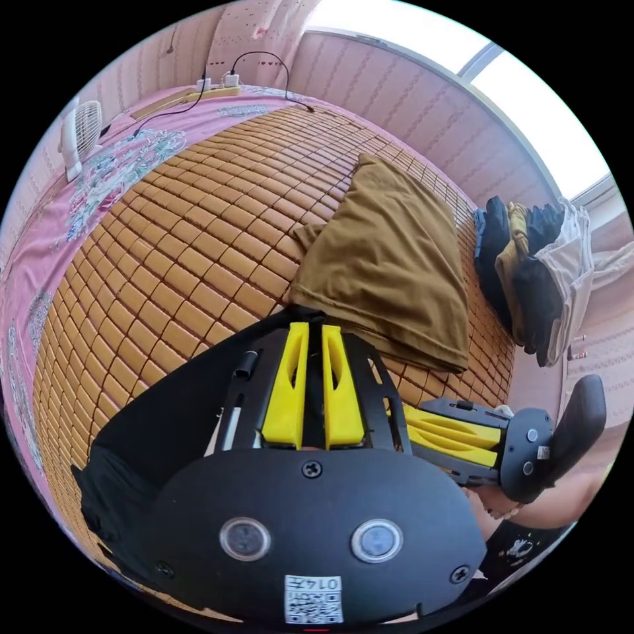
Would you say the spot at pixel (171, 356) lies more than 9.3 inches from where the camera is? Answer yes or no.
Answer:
no
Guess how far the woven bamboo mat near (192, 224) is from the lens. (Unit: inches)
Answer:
approx. 6.4 inches
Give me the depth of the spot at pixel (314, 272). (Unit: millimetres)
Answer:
approx. 170 millimetres
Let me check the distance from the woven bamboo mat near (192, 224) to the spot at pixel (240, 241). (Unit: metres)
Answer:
approx. 0.067 metres
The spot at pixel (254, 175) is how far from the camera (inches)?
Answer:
approx. 7.7 inches
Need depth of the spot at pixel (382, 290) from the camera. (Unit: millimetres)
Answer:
approx. 180 millimetres
